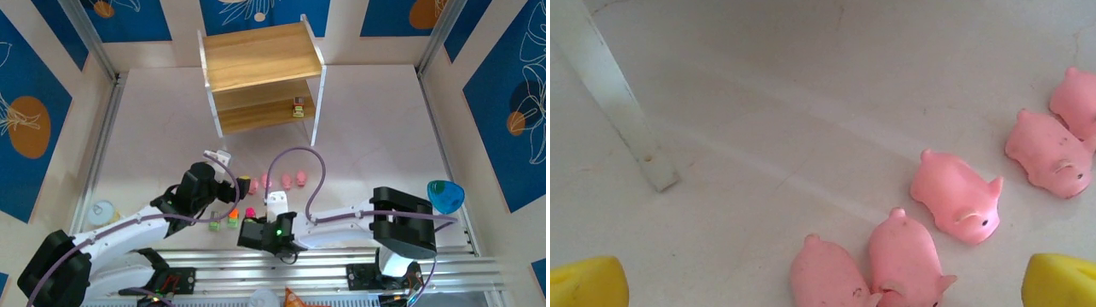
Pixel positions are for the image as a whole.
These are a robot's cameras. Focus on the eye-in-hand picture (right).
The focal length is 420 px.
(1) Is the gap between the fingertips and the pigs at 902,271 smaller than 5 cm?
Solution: No.
